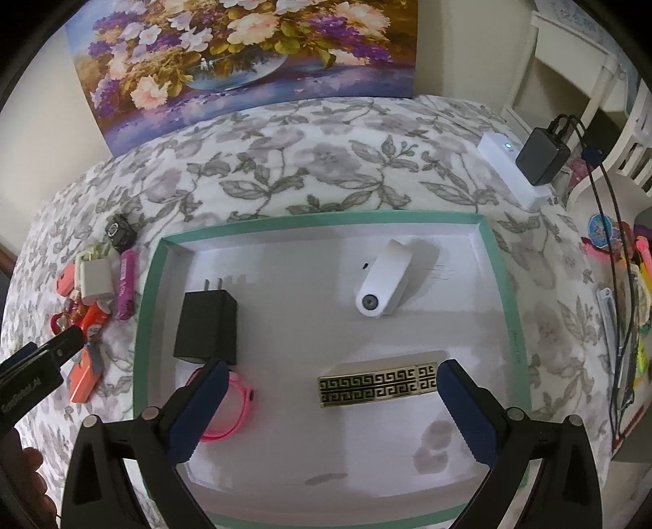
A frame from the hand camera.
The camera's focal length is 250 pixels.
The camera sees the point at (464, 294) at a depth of seven inches.
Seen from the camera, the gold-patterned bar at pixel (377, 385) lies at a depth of six inches.
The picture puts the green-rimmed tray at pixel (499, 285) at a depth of seven inches.
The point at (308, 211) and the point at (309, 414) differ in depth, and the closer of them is the point at (309, 414).
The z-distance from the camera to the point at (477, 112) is twelve inches.
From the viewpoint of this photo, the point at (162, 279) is seven inches away.
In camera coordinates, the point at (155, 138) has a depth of thirteen inches.
